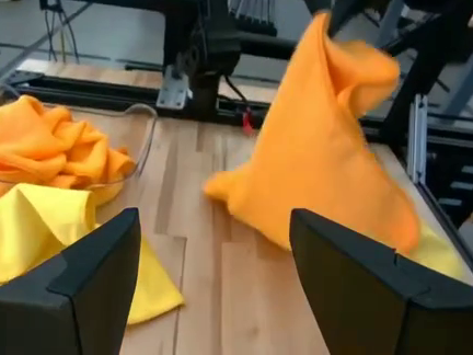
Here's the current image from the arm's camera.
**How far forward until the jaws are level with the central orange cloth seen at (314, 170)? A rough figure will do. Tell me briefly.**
Looks like 8 inches.

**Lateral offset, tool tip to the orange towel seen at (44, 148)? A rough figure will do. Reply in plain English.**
7 inches to the left to line up with the orange towel seen at (44, 148).

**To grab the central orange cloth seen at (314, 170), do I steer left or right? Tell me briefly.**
Right, judging by the image.

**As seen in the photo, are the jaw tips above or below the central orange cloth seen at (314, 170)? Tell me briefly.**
In the photo, the jaw tips are below the central orange cloth seen at (314, 170).

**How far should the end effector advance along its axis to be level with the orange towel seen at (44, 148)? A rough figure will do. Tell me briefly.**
12 inches ahead.

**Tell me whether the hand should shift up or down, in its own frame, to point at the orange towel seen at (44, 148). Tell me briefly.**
Shift down.

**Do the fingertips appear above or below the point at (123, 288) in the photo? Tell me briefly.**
The fingertips appear above the point at (123, 288) in the photo.

